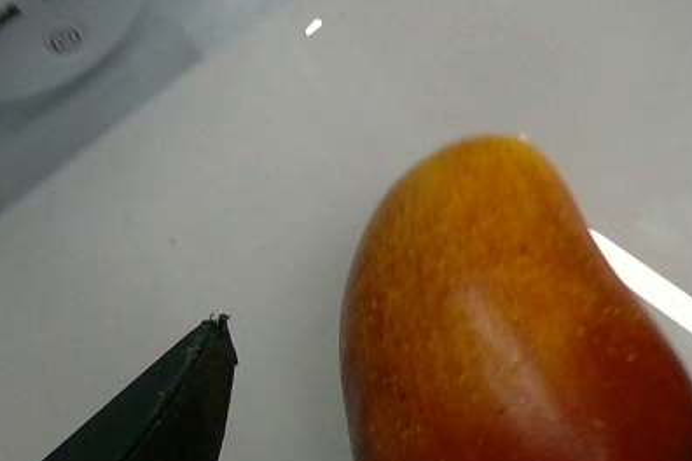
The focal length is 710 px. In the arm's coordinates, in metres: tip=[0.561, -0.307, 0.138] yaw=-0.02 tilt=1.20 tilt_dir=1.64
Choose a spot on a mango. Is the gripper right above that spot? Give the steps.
Mango: at (521, 379)
Spot straight below the gripper: (524, 359)
Offset right in the image ≈ -0.001 m
Offset up in the image ≈ -0.003 m
Image right, in the arm's axes = (cos(yaw), sin(yaw)) = (cos(-0.02), sin(-0.02)) = (1.000, -0.020)
Image up, in the arm's axes = (-sin(yaw), cos(yaw)) = (0.020, 1.000)
Move = offset right × image right + offset up × image up = -0.001 × (1.000, -0.020) + (-0.003) × (0.020, 1.000) = (-0.001, -0.003) m
Goal = tip + move = (0.561, -0.307) + (-0.001, -0.003) = (0.560, -0.310) m
Length of the move = √((-0.001)² + (-0.003)²) = 0.003 m
Lined up (within 0.02 m)? 0.003 < 0.02, so yes
